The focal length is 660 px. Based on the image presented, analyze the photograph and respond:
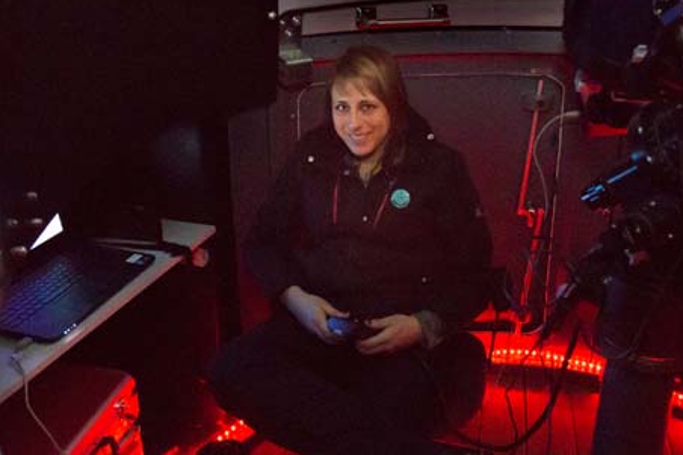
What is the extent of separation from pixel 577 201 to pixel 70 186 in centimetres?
229

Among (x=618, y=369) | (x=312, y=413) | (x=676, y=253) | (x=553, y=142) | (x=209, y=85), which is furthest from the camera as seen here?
(x=553, y=142)

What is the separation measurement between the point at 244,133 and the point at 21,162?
1.92 meters

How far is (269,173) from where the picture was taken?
255cm

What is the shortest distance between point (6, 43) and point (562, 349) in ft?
8.49

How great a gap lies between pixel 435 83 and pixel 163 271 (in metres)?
1.23

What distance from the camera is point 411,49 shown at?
8.38 feet

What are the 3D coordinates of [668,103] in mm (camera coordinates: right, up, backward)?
(545, 207, -1053)

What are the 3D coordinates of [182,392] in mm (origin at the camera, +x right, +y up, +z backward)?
(-522, -534, -2337)

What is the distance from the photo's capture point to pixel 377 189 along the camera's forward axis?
1998mm

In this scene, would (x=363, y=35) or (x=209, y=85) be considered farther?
(x=363, y=35)

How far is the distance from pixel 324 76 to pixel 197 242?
0.81 meters

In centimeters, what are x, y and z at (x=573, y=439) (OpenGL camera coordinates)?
(83, -74, -241)

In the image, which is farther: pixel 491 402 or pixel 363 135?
pixel 491 402

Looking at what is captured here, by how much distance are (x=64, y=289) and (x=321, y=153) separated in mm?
798

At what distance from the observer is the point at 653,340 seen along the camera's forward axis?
1.15 m

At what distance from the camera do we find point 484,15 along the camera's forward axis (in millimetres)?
2764

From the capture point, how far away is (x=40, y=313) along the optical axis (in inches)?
67.8

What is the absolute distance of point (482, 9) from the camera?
2.76 metres

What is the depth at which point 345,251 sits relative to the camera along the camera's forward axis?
80.8 inches

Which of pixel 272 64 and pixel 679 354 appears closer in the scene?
pixel 272 64

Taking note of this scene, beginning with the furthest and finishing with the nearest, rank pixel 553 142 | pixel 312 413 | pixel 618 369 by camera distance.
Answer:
pixel 553 142
pixel 312 413
pixel 618 369

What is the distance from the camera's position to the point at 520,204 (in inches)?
104
